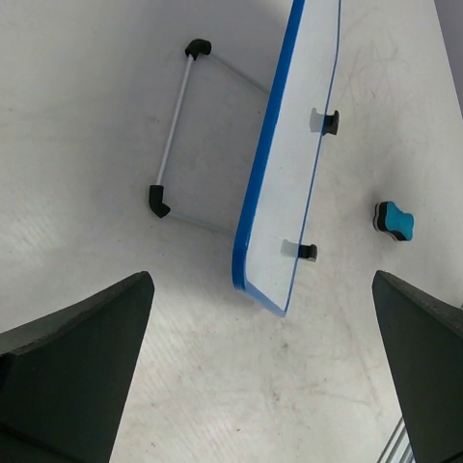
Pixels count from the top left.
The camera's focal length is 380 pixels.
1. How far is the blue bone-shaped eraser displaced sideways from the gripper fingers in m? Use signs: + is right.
0.173
